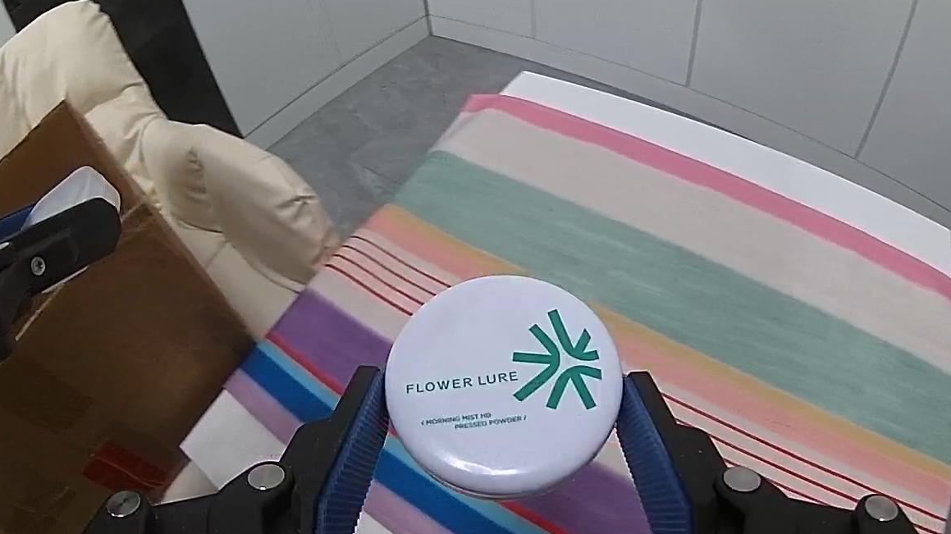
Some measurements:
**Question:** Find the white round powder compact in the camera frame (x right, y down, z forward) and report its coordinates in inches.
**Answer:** 0.0, 1.1, 4.4

